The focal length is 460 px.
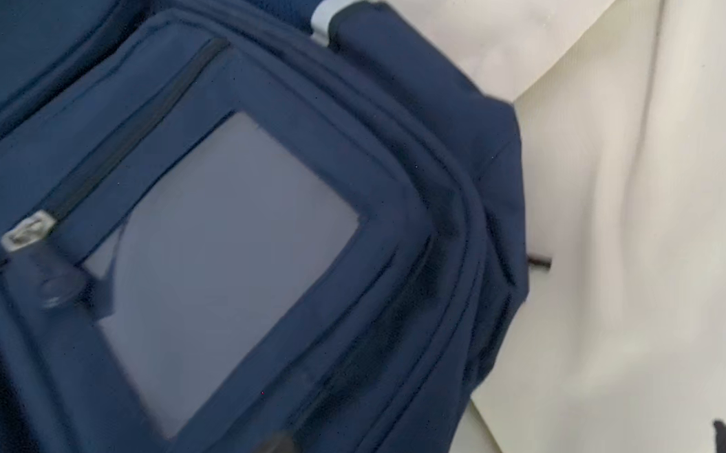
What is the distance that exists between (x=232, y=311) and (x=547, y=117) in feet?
0.481

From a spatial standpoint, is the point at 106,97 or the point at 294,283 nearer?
the point at 294,283

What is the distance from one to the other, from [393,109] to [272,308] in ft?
0.260

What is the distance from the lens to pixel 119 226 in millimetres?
207

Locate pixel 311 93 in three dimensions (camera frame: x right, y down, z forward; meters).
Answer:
(-0.018, -0.049, 0.185)

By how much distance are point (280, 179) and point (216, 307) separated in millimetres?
48

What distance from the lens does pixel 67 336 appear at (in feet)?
0.646

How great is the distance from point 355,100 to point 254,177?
4.8 cm

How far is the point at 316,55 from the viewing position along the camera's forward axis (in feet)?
0.637

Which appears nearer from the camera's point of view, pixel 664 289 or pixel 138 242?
pixel 664 289

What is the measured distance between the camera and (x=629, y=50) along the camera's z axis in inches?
7.21

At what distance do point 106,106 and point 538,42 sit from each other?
0.628ft

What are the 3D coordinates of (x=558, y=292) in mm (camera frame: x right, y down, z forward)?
(81, 26, 180)

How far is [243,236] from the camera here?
0.605 feet

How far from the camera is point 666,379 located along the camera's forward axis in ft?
0.513

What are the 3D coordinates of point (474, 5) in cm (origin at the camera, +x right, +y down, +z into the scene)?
(5.6, -10.4, 22.1)

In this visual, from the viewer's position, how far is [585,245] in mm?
177

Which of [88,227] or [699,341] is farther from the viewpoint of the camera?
[88,227]

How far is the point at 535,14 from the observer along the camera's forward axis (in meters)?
0.201

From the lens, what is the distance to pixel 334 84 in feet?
0.606

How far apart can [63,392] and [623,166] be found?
0.718ft
